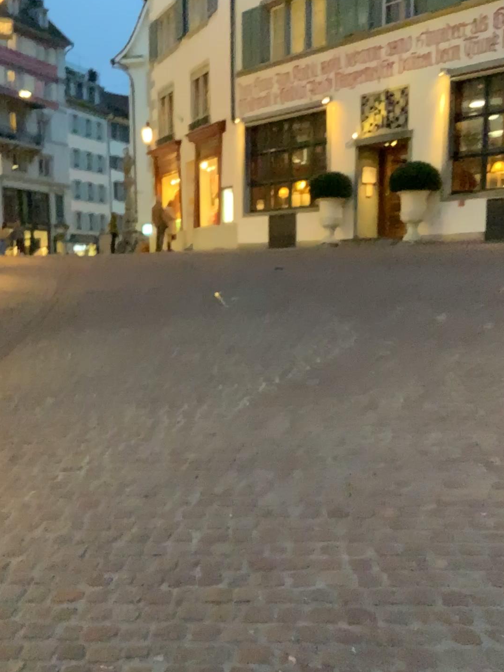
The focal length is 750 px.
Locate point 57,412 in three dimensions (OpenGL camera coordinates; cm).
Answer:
(-122, -48, -472)

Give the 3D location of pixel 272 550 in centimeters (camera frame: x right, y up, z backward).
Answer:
(8, -80, -279)

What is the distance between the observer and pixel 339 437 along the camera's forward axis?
13.2 ft

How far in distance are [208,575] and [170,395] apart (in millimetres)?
2403

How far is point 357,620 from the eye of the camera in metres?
2.28

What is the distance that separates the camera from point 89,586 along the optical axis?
8.49 feet

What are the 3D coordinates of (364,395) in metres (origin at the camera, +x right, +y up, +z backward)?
(0.71, -0.38, -4.77)

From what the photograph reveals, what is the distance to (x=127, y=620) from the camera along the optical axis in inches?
92.6

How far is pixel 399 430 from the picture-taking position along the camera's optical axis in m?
4.09

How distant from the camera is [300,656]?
83.1 inches

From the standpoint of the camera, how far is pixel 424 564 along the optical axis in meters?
2.62

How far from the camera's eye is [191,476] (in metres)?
3.58

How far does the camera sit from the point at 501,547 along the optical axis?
273 centimetres
